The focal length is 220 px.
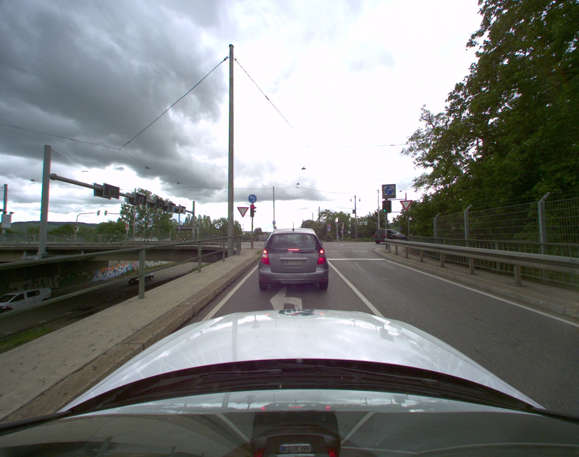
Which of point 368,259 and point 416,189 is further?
point 416,189

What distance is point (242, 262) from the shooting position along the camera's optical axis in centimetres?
883

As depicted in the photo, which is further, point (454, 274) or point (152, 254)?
point (152, 254)

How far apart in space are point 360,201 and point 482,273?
23757 mm

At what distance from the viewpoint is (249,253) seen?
1253 centimetres

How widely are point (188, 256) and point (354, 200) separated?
21319 mm

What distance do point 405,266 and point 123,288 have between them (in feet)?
126

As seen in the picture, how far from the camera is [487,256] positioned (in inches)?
232

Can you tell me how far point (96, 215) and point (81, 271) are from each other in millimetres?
15473

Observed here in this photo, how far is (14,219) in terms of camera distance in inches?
1558

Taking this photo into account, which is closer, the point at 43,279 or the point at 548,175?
the point at 548,175

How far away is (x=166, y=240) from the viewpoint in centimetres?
1708

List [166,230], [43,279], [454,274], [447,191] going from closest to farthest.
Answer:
1. [454,274]
2. [447,191]
3. [43,279]
4. [166,230]

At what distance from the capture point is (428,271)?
7.64m

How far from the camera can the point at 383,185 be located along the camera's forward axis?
15434 mm

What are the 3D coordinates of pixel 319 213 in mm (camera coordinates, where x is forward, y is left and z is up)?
(76904, -9336, 4947)

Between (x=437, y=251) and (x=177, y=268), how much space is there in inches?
2296

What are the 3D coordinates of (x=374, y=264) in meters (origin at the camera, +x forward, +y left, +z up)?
(9.31, -3.46, -1.58)

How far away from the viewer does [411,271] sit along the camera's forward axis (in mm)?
7666

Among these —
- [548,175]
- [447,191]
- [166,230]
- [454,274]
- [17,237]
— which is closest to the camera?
[454,274]

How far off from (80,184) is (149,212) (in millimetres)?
60314

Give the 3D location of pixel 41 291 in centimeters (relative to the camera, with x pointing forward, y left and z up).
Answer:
(2397, 2792, -708)

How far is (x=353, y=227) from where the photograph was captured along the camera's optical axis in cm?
5443
